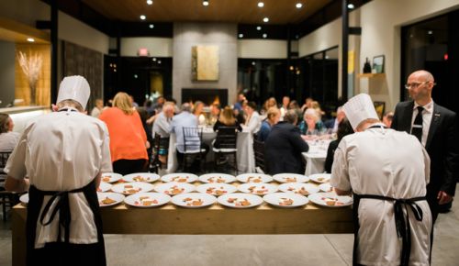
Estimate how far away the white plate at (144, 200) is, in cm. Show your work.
Edges: (123, 200), (171, 198)
Physical span ≈ 30.6 cm
Span in the image = √((171 - 123)² + (200 - 198)²) = 48 px
Focal length ≈ 420 px
Depth = focal length × physical span / span in the image = 420 × 30.6 / 48 = 267.8 cm
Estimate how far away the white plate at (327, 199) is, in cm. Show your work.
Edges: (308, 199), (352, 199)
Physical span ≈ 28.7 cm
Span in the image = 352 - 308 = 44 px
Depth = focal length × physical span / span in the image = 420 × 28.7 / 44 = 274.0 cm
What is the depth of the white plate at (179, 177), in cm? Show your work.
Edges: (161, 177), (198, 178)
Physical span ≈ 29.9 cm
Span in the image = √((198 - 161)² + (178 - 177)²) = 37 px
Depth = focal length × physical span / span in the image = 420 × 29.9 / 37 = 339.4 cm
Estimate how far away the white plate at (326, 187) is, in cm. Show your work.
Edges: (318, 187), (332, 187)
Physical span ≈ 9.9 cm
Span in the image = 332 - 318 = 14 px
Depth = focal length × physical span / span in the image = 420 × 9.9 / 14 = 297.0 cm
